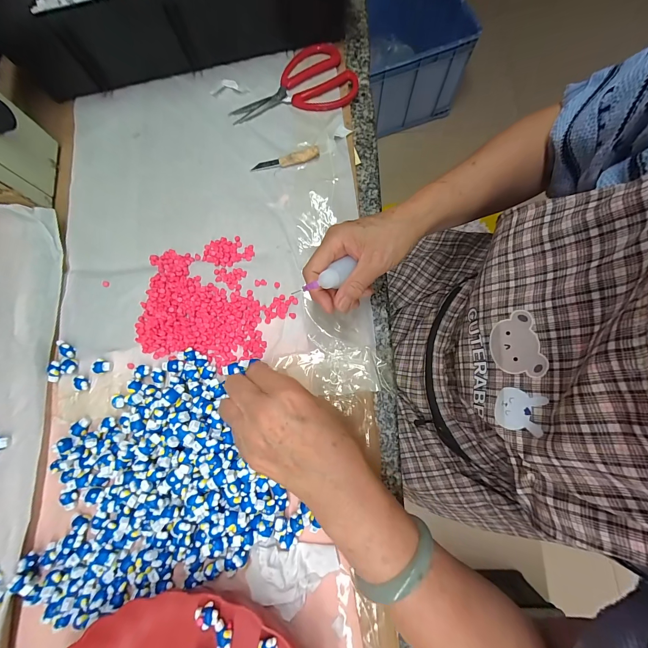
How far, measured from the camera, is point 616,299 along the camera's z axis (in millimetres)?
188

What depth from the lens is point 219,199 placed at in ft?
1.187

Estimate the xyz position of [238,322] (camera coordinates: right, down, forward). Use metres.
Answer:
(-0.094, -0.002, 0.328)

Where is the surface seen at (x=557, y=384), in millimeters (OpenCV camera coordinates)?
(167, 43, 213)

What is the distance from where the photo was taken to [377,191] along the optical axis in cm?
36.5

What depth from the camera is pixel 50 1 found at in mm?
440

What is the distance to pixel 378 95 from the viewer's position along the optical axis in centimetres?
110.1

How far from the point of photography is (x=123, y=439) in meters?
0.306

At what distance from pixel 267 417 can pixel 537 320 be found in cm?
22.0

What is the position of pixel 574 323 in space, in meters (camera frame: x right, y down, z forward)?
(0.176, -0.001, 0.209)

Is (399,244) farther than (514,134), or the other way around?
(514,134)

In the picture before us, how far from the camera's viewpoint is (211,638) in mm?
263

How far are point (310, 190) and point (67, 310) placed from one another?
0.316 m

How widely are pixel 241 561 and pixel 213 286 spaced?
0.892 ft

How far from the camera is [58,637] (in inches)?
11.18

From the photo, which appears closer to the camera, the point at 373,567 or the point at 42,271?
the point at 373,567

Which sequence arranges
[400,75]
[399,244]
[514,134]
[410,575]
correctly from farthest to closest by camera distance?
[400,75] > [514,134] > [399,244] > [410,575]

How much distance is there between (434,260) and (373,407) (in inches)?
10.30

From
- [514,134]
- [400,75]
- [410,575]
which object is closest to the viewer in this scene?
[410,575]

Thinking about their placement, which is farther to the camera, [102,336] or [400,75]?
[400,75]

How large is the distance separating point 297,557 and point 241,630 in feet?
0.261

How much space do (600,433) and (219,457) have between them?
0.281 meters

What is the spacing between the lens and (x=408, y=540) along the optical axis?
21.0 centimetres
